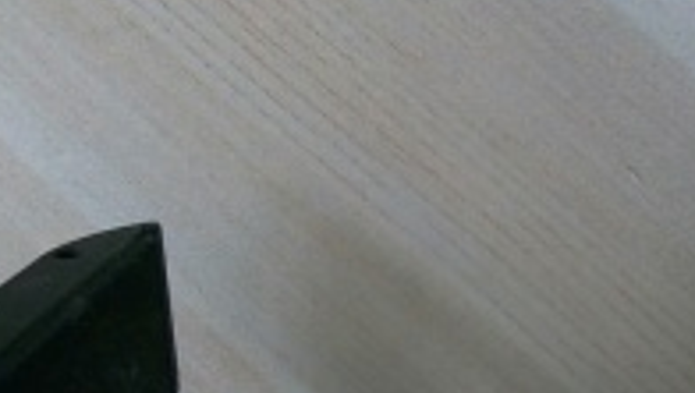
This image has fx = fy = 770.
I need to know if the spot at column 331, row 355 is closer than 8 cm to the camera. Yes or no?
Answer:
no
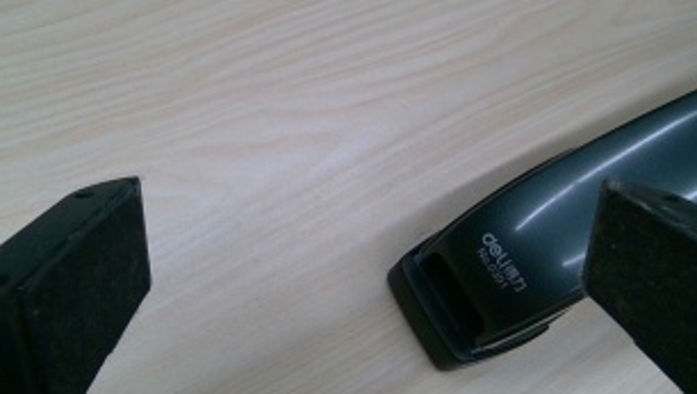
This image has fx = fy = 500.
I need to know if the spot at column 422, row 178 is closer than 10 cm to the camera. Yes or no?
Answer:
no
